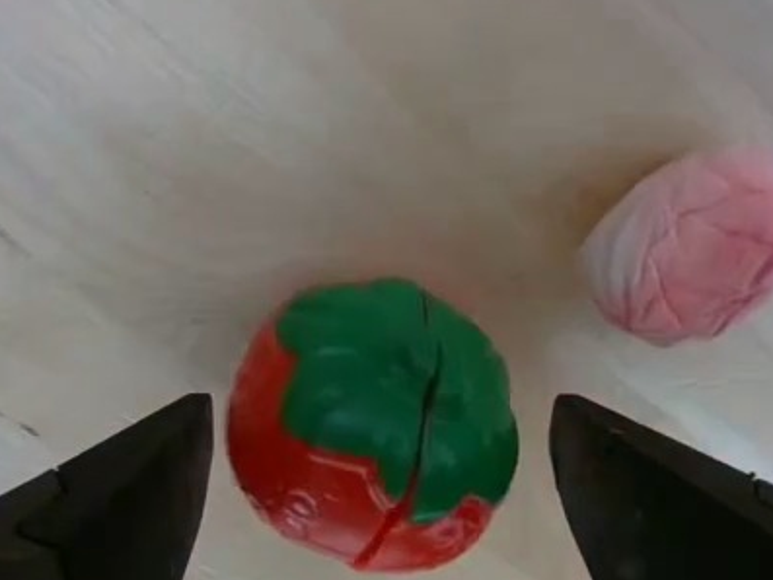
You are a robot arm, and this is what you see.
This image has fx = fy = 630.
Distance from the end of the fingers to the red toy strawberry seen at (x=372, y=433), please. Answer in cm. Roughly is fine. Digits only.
3

